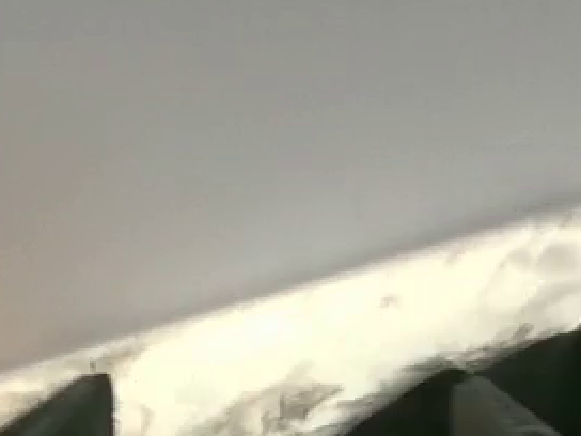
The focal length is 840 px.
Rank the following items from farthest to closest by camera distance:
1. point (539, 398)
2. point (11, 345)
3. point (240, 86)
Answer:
point (11, 345) > point (539, 398) > point (240, 86)

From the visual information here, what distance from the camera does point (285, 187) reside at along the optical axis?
48.6cm

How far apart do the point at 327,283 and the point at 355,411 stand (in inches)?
3.75

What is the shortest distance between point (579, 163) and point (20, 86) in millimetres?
337

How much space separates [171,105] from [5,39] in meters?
0.084

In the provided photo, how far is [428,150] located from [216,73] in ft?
0.467

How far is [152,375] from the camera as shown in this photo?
56.2cm

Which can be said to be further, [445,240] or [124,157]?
[445,240]

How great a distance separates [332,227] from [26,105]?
0.670 feet

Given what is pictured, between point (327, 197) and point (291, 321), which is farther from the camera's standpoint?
point (291, 321)

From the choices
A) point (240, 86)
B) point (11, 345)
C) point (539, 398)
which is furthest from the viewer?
point (11, 345)

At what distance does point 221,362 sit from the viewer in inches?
21.95

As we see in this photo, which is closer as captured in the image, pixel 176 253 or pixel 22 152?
pixel 22 152

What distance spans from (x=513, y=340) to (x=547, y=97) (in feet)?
0.506

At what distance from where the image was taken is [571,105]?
0.483m

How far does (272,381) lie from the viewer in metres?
0.542

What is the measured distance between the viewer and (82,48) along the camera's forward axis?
1.248ft

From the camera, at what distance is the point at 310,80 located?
425 millimetres

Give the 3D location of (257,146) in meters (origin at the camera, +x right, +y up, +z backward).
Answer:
(-0.017, 0.038, -0.455)

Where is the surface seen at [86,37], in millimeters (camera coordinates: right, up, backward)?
(-89, 78, -377)

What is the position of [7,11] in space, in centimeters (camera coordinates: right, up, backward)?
(-11.7, 8.5, -35.8)

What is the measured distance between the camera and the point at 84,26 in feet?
1.218

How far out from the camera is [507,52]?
0.439m
